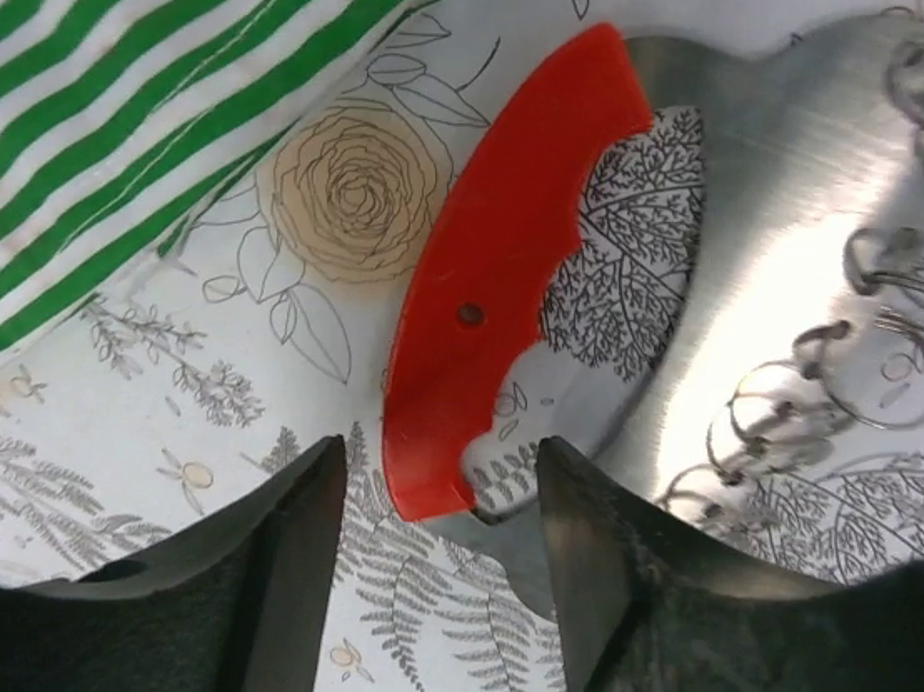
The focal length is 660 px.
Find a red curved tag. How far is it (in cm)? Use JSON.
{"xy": [504, 232], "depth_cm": 12.9}
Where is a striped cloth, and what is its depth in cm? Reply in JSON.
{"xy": [90, 99], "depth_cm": 11.9}
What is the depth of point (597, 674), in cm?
9.1
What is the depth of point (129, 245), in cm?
12.4
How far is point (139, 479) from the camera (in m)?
0.181
